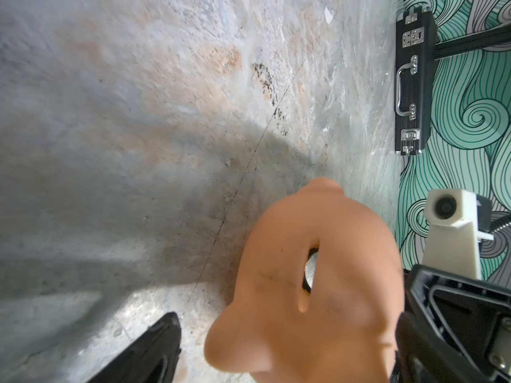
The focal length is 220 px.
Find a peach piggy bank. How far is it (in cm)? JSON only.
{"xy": [295, 337], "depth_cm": 9.4}
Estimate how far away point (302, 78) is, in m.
0.21
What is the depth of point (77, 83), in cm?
8.4
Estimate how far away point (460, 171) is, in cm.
66.1
